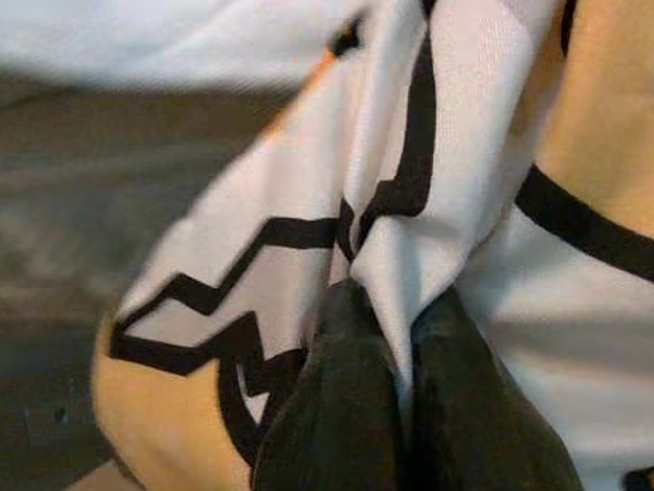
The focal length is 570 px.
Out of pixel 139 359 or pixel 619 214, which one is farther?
pixel 139 359

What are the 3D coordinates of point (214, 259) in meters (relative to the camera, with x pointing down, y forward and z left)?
(0.003, 0.120, 0.023)

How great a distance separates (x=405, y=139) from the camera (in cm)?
8.7

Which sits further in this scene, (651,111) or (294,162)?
(294,162)

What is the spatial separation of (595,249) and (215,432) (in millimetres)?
75

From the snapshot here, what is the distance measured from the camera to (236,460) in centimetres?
10.2

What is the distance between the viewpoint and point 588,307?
8.5 cm

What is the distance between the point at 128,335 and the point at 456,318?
8.3 cm

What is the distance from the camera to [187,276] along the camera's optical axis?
0.407 feet

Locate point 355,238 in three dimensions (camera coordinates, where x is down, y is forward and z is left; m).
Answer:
(-0.001, 0.093, -0.005)

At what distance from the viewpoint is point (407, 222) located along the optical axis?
3.36 inches

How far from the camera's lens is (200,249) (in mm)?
123

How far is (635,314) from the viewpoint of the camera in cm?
8.3

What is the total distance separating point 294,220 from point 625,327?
0.191 ft

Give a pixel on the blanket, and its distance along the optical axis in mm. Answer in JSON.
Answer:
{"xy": [457, 110], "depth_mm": 82}

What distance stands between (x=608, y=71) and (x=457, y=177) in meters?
0.025

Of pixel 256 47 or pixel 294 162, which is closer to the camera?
pixel 294 162

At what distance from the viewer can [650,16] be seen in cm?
7.6
